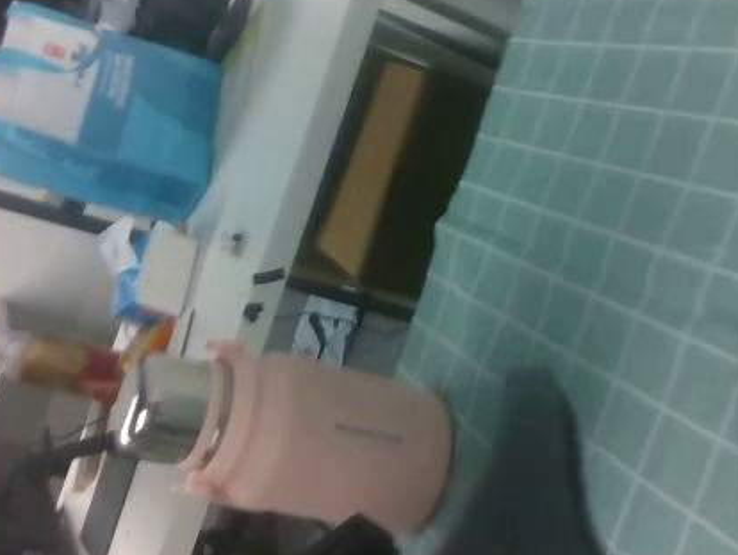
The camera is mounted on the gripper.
What's the depth of the pink bottle at x=311, y=454 in this frame?
74 cm
